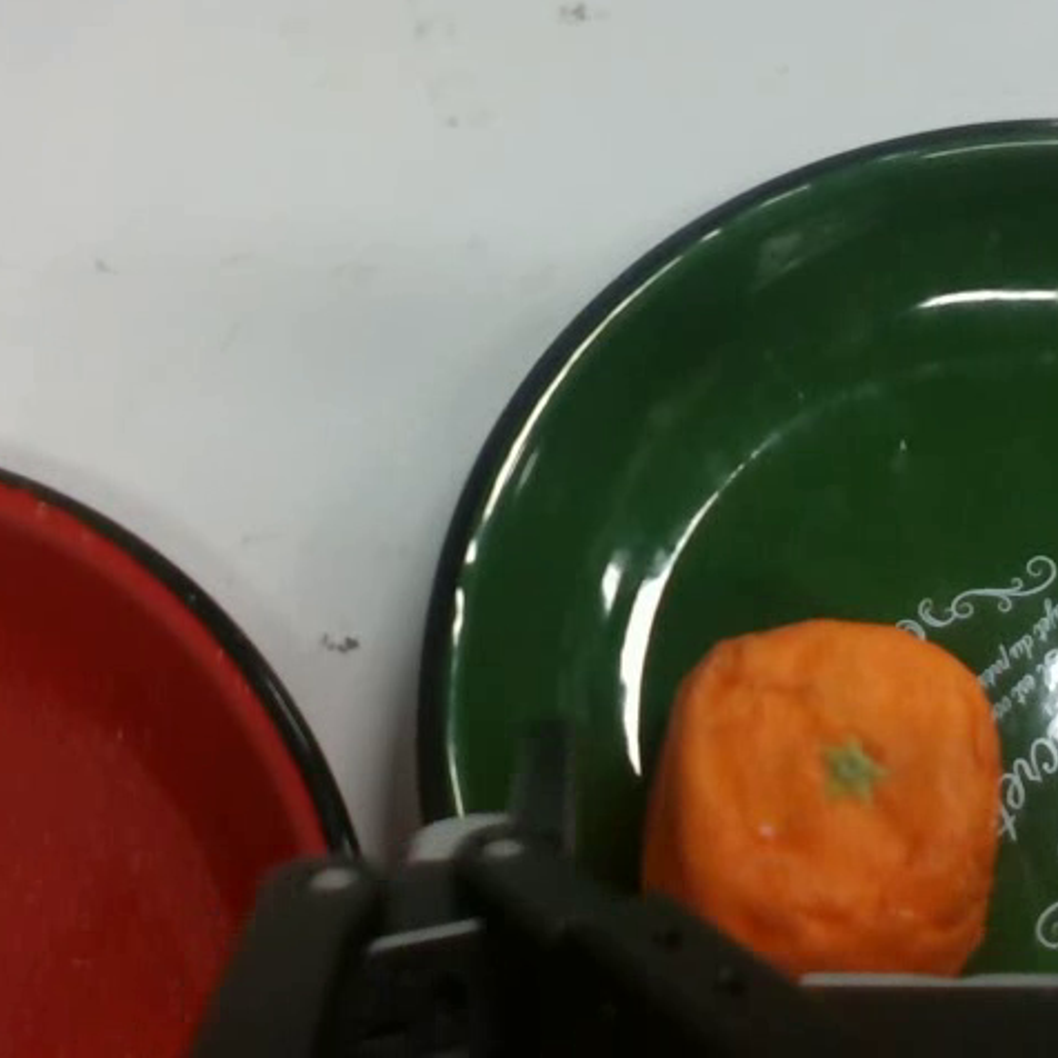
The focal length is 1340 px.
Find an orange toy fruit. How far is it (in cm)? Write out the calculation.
Pixel: (821, 819)
Opposite edges: (657, 782), (995, 815)
Size in the image = √((995 − 657)² + (815 − 782)²) = 340 px
Physical size ≈ 5.1 cm
Distance from the camera = focal length × physical size / size in the image = 1340 × 5.1 / 340 = 20.1 cm
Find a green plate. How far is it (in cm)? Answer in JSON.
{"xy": [970, 385], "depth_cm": 26.7}
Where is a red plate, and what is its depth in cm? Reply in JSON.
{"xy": [110, 763], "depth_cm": 24.1}
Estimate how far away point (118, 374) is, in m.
0.282
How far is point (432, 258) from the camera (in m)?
0.290
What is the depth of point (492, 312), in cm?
28.3
